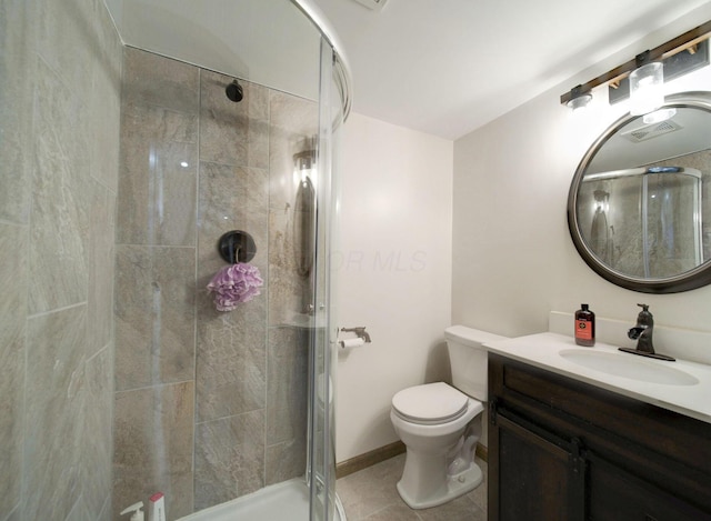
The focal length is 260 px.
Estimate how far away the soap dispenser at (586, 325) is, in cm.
110.6
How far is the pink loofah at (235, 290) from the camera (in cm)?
108.1
